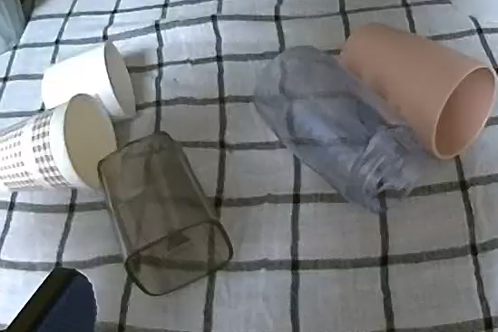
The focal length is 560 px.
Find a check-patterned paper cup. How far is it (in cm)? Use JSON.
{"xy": [46, 146], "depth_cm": 36.3}
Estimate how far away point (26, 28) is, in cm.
57.9
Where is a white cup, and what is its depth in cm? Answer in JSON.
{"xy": [90, 76], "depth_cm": 41.3}
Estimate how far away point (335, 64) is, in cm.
39.8
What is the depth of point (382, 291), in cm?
33.4
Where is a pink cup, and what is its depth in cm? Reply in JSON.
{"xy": [420, 83], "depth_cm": 36.7}
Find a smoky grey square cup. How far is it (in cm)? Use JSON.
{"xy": [167, 212], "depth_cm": 33.2}
